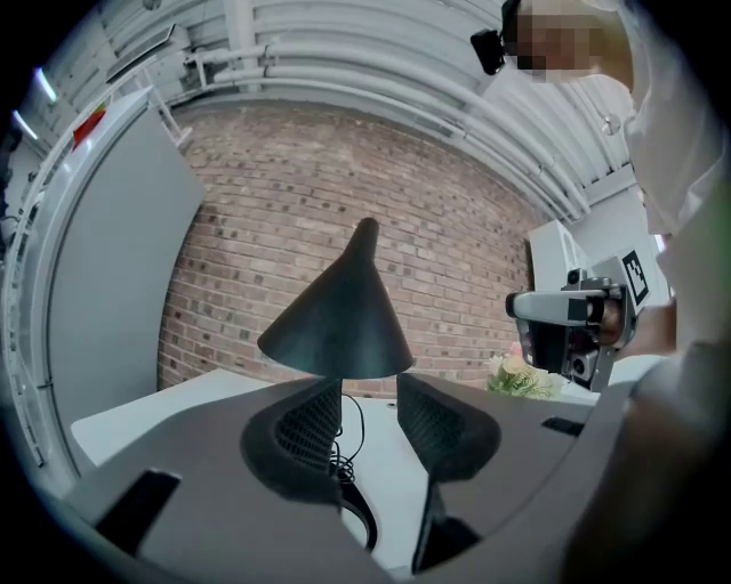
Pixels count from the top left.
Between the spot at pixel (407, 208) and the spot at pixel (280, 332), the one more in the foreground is the spot at pixel (280, 332).
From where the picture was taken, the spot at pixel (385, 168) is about 34.9in away.
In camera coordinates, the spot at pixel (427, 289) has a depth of 32.2in.
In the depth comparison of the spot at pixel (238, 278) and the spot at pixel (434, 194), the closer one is the spot at pixel (238, 278).
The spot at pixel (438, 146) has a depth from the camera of 41.6in.
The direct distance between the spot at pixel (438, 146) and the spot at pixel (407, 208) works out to 30.7in.
